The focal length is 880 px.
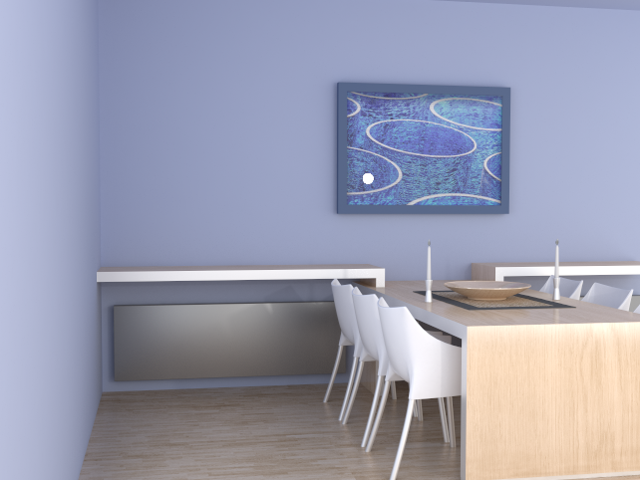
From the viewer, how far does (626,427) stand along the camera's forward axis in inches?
160

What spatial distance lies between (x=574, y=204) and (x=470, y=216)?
2.68ft

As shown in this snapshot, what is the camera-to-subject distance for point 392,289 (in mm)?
5624

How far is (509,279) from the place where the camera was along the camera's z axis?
21.1 ft

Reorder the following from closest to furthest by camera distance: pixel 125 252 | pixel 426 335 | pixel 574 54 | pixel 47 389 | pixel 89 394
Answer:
pixel 47 389 → pixel 426 335 → pixel 89 394 → pixel 125 252 → pixel 574 54

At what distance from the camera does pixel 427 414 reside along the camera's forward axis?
5273mm

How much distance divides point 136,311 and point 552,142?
3.20 metres

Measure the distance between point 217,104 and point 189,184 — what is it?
577 millimetres

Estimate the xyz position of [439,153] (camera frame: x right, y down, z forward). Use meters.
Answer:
(0.84, -0.61, 6.21)

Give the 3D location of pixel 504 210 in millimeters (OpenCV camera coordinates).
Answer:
(1324, -210, 6316)

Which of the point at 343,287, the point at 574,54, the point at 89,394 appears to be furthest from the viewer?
the point at 574,54

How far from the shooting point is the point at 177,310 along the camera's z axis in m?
5.91

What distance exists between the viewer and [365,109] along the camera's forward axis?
6102 mm

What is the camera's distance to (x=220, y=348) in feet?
19.6

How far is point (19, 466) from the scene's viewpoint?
7.58ft

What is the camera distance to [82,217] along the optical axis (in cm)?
439

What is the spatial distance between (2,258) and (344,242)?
4199mm

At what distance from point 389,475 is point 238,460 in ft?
2.49

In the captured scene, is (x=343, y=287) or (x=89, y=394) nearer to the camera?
(x=89, y=394)

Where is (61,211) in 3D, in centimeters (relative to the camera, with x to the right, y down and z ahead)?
(-99, -11, 340)

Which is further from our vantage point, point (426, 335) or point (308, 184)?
point (308, 184)

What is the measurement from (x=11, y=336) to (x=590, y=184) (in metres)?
5.16

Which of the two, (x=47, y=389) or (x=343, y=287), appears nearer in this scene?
(x=47, y=389)
